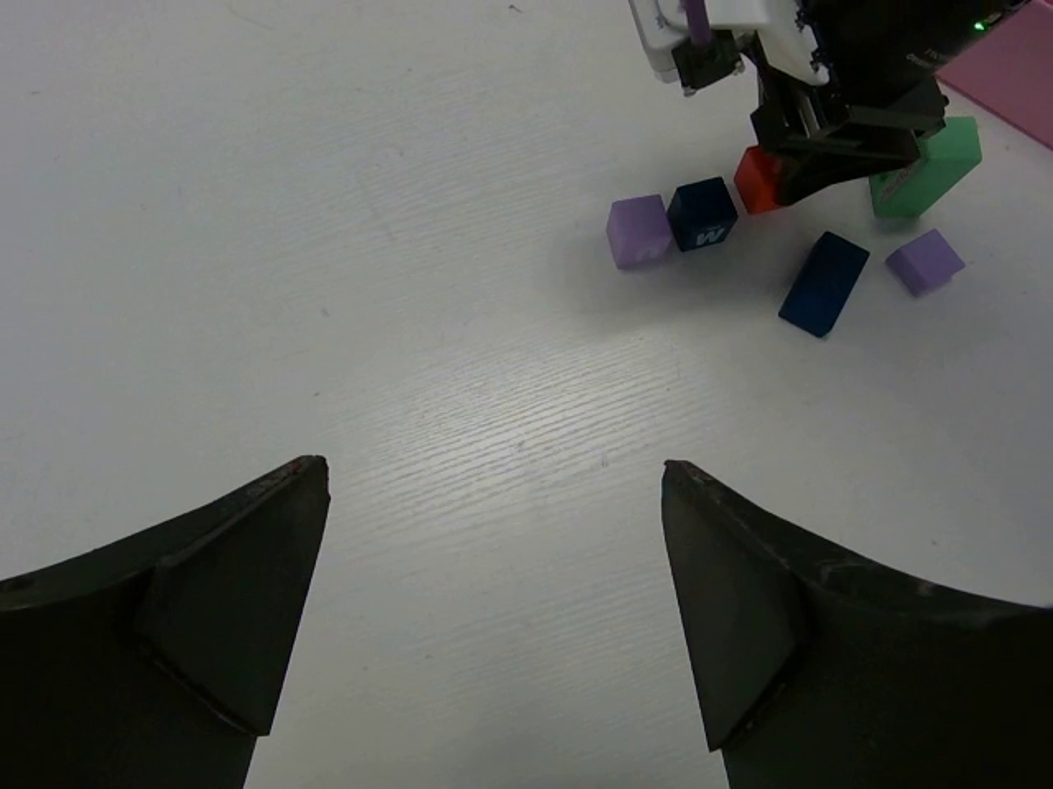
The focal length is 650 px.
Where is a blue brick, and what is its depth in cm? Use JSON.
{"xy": [820, 291], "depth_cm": 38.5}
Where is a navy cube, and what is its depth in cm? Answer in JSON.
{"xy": [703, 214], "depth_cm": 37.8}
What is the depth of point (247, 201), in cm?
41.8
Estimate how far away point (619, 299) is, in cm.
39.7
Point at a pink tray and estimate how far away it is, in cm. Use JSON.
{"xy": [1007, 73], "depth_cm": 40.4}
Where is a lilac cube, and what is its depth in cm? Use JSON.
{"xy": [637, 226], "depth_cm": 37.6}
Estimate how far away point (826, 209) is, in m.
0.411
